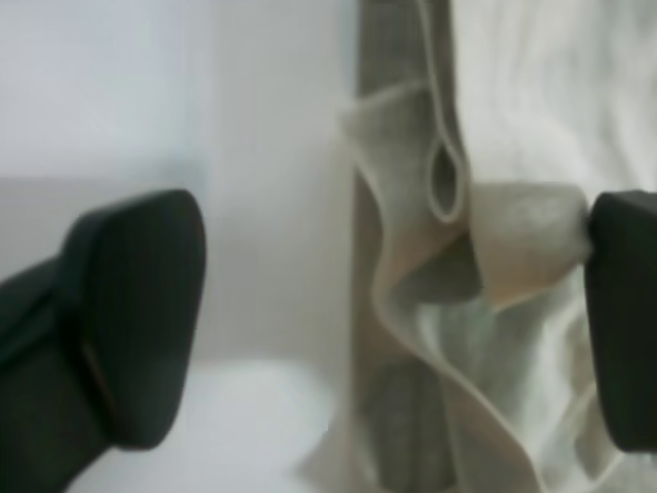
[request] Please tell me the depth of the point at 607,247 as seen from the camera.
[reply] Judging by eye, the point at 607,247 is 86mm from the camera.
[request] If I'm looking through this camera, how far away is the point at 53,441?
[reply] From the viewpoint of this photo, the point at 53,441 is 76mm away.
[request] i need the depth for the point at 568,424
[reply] From the viewpoint of this photo, the point at 568,424 is 136mm away.
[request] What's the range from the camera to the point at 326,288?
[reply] Measured from the camera, the point at 326,288 is 132mm away.
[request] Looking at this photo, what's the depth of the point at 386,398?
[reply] The point at 386,398 has a depth from the camera of 135mm.
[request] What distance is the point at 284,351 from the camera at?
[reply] The distance from the camera to the point at 284,351 is 134mm.
